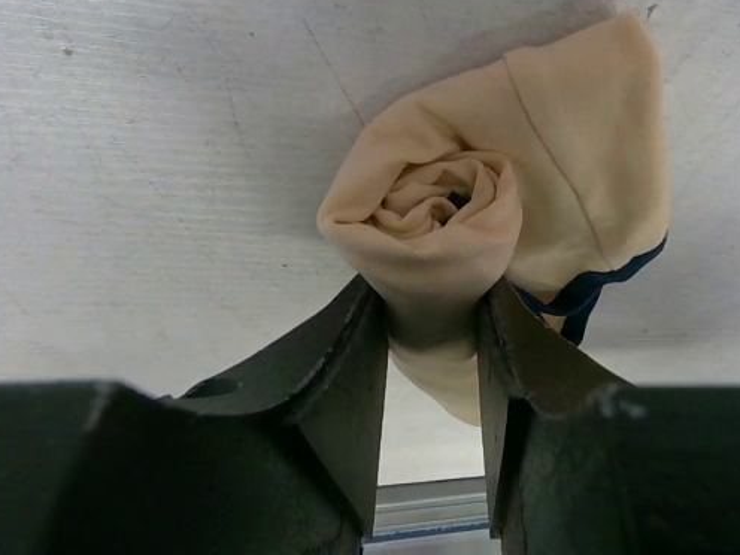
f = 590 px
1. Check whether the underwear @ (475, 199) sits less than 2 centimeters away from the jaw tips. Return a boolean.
false
